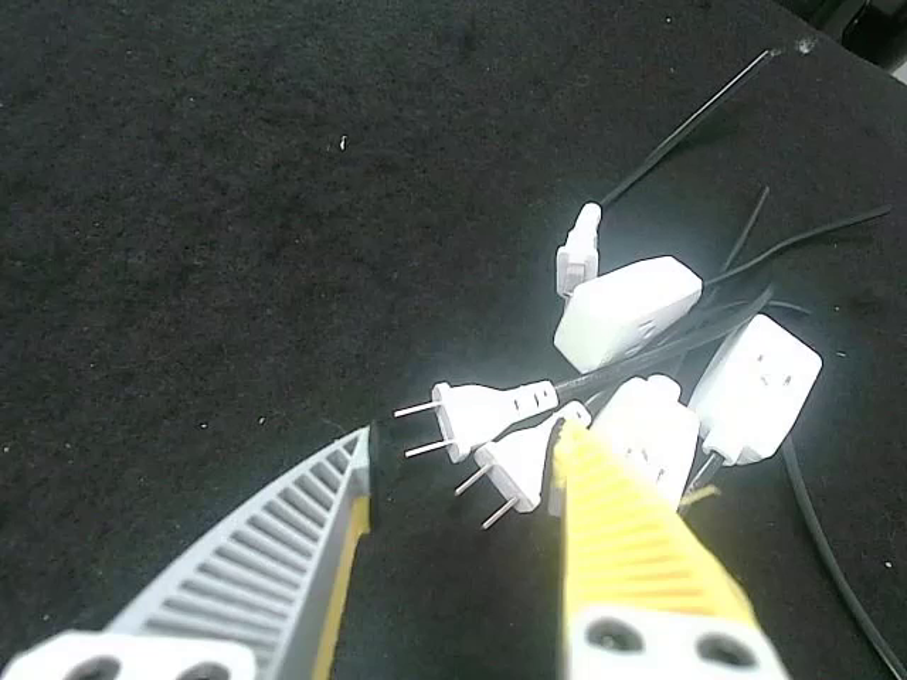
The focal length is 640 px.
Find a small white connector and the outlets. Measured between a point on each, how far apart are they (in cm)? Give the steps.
Small white connector: pixel (577, 245), depth ≈ 22.8 cm
Outlets: pixel (624, 310), depth ≈ 20.4 cm
Difference across the image ≈ 2.6 cm
Depth difference = 22.8 - 20.4 = 2.4 cm
Straight-line distance = √(difference across the image² + depth difference²) = √(2.6² + 2.4²) = 3.5 cm
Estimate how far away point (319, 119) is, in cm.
25.1
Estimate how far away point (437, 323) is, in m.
0.226
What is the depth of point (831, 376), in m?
0.260
